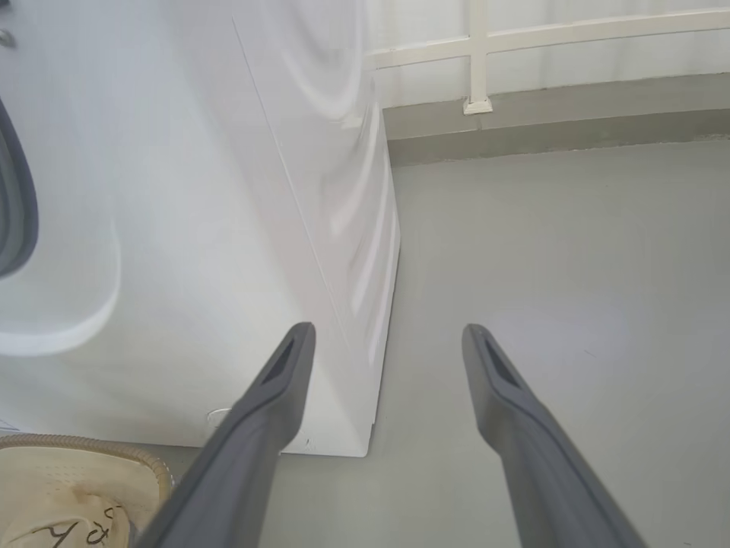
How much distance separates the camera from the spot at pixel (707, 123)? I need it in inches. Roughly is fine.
Looking through the camera, the spot at pixel (707, 123) is about 29 in away.

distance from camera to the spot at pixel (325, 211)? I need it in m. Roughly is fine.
From the viewpoint of this photo, the spot at pixel (325, 211) is 0.29 m away.

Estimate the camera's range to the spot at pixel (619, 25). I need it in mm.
Along the camera's viewing axis, the spot at pixel (619, 25) is 731 mm out.

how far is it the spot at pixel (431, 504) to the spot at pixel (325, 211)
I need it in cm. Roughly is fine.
distance from the spot at pixel (431, 504) to the spot at pixel (325, 211) is roughly 31 cm

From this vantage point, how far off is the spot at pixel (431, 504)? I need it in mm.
The spot at pixel (431, 504) appears at a camera distance of 368 mm.

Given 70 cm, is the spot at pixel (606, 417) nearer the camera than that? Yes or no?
yes

